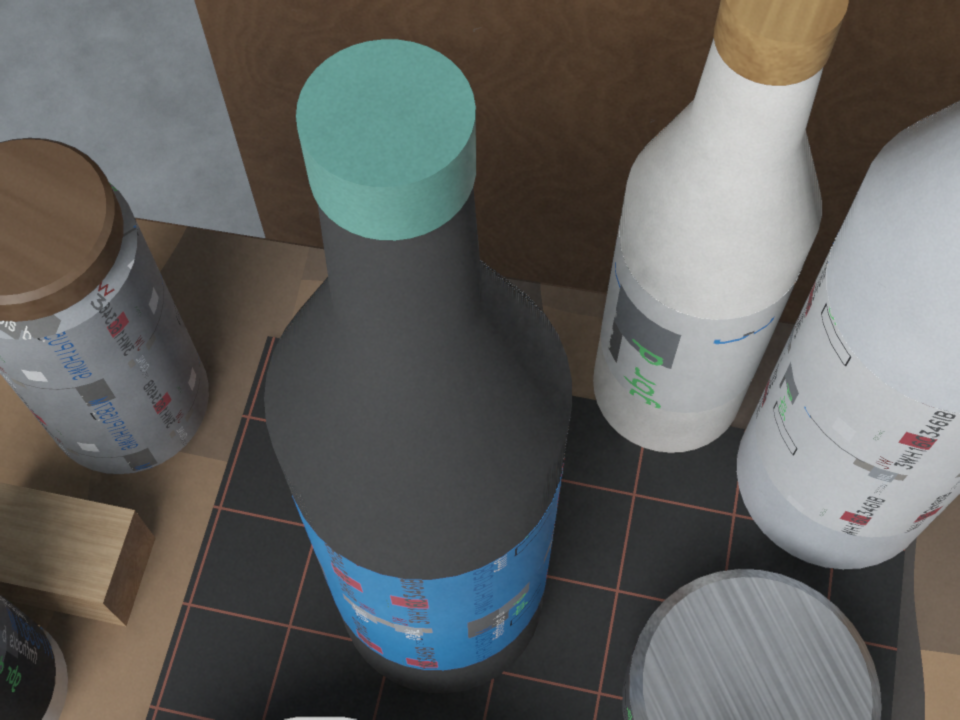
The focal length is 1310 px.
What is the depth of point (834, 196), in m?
1.006
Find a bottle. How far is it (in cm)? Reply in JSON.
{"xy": [715, 229], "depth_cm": 37.7}
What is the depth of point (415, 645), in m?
0.408
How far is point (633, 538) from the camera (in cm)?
50.0
